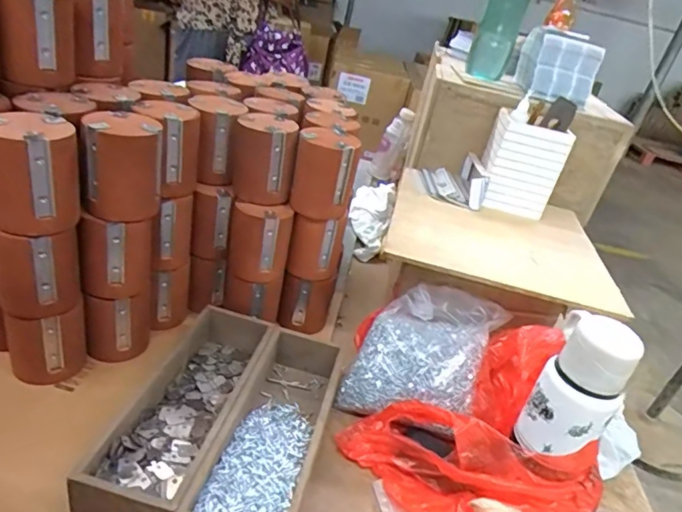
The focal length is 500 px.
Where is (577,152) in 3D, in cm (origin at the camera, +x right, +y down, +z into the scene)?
(40.0, -17.5, 84.1)

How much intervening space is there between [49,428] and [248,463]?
217 mm

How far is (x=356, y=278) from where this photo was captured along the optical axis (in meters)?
0.899

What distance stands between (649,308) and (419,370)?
2.403 m

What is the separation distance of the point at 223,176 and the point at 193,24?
0.775 meters

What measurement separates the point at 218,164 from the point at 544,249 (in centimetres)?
45.2

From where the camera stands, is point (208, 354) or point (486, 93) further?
point (486, 93)

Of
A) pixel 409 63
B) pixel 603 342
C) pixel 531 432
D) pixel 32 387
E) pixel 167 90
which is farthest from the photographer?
pixel 409 63

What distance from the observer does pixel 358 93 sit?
7.479 feet

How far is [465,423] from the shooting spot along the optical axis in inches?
21.16

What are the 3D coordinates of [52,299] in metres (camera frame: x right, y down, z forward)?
(-0.299, 0.045, 0.516)

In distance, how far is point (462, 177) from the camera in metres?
0.874

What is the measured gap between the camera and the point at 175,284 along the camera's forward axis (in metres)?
0.660

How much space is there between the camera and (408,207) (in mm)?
733

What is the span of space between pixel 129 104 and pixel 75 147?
12.7 cm

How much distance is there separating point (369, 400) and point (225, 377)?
181 mm

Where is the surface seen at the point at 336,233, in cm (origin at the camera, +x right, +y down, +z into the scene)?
(-0.6, -3.0, 66.6)

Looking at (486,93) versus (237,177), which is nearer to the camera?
(237,177)

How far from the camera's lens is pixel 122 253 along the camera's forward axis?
1.783 ft

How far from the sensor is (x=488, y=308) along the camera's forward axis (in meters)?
0.652

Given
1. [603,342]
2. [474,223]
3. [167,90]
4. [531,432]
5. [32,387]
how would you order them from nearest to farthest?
[603,342] → [531,432] → [32,387] → [167,90] → [474,223]

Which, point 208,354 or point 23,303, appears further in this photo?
point 208,354

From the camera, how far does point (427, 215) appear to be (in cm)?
71.7
